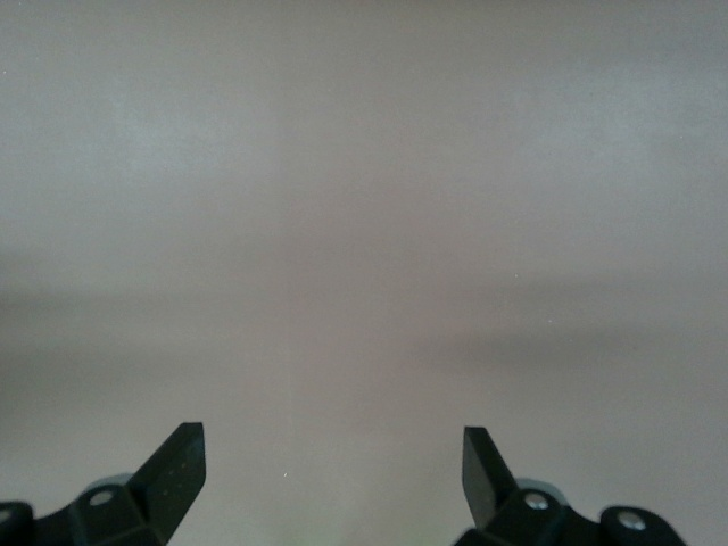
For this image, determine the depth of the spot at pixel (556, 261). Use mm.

568 millimetres

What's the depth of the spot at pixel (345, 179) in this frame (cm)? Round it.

55 centimetres

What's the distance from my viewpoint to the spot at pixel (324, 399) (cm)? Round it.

60 centimetres

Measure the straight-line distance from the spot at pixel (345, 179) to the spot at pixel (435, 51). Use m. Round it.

0.18 metres

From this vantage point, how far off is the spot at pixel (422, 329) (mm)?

584 millimetres

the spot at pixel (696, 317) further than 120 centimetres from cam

no

